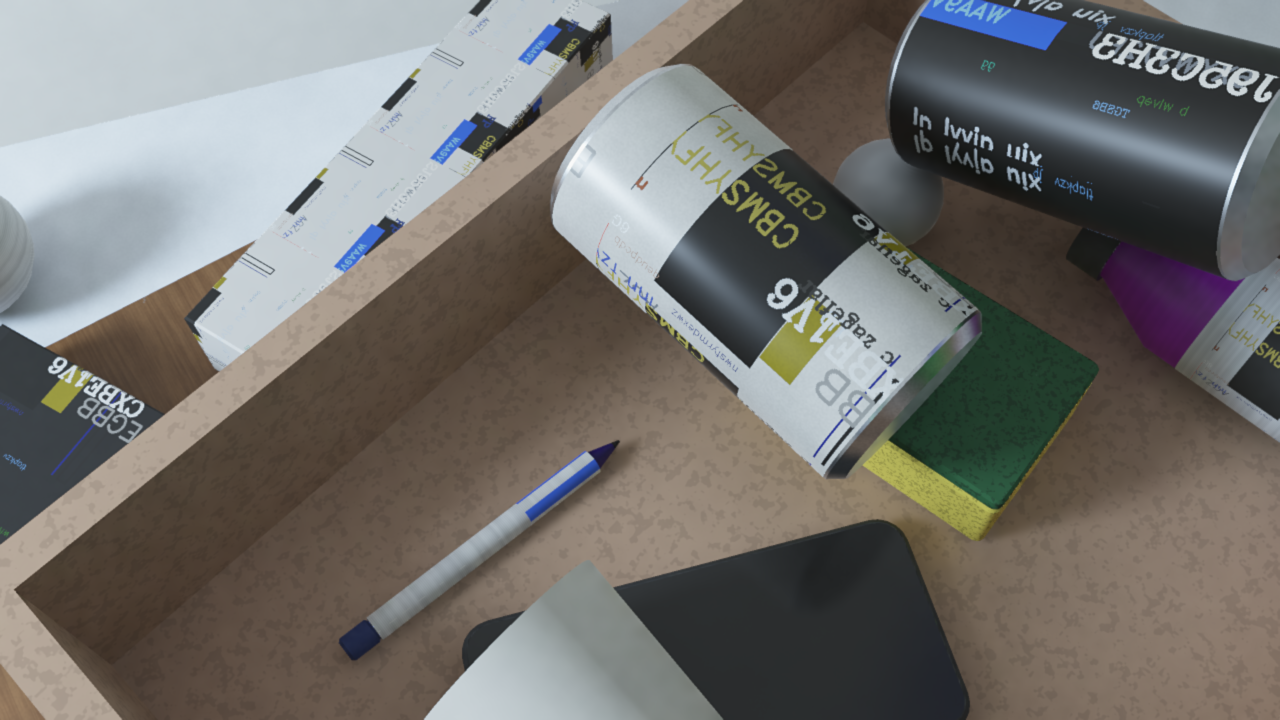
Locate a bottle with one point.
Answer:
(1198,321)

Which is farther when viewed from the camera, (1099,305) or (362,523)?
(1099,305)

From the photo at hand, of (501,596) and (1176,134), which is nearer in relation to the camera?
(1176,134)

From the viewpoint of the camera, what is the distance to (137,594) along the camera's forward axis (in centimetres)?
40.1

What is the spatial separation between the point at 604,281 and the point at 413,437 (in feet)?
0.30

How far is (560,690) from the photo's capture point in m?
0.34

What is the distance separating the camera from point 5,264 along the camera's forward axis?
0.46 meters

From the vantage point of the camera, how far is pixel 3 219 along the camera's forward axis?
45.9 centimetres

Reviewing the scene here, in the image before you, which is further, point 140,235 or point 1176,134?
point 140,235

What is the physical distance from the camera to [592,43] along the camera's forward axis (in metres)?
0.50

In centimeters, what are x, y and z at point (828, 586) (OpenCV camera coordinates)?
(6.0, 7.2, 41.6)

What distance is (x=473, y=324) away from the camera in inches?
17.85

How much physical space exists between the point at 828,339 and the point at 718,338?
0.03 meters

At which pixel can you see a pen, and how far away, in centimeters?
(474, 552), 42.3 centimeters

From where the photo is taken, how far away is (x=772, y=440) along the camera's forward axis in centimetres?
45.0

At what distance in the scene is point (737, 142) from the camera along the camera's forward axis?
376 mm

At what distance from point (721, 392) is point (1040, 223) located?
0.461ft

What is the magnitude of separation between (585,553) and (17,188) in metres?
0.27

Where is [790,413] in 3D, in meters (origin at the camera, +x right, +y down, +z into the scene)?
(0.042, 0.015, 0.369)
